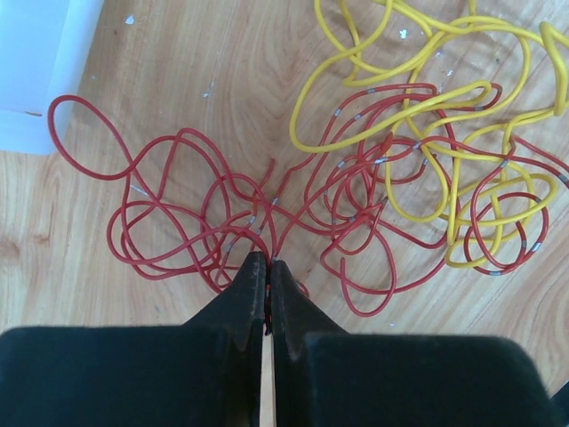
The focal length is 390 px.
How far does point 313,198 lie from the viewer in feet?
0.53

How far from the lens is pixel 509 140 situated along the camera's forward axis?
0.14 m

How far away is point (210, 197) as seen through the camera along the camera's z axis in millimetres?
169

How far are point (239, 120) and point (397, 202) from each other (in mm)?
72

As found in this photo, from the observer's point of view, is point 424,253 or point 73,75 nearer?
point 73,75

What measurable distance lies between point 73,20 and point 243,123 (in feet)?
0.22

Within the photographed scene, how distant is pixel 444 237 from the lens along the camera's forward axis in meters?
0.16

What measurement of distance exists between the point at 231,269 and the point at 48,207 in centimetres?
9.5

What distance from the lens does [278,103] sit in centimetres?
15.1

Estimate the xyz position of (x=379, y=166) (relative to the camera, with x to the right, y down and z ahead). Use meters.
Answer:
(0.037, -0.018, 0.153)

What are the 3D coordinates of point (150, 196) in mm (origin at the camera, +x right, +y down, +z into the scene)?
(-60, -8, 171)

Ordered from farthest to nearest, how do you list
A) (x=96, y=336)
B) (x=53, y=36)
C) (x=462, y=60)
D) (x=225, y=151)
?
(x=225, y=151) > (x=462, y=60) > (x=53, y=36) > (x=96, y=336)

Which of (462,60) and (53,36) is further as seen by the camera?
(462,60)

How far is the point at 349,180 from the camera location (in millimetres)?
156

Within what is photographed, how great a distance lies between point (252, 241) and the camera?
17.2cm

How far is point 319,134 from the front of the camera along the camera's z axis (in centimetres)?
15.3

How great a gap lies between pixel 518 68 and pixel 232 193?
116 millimetres
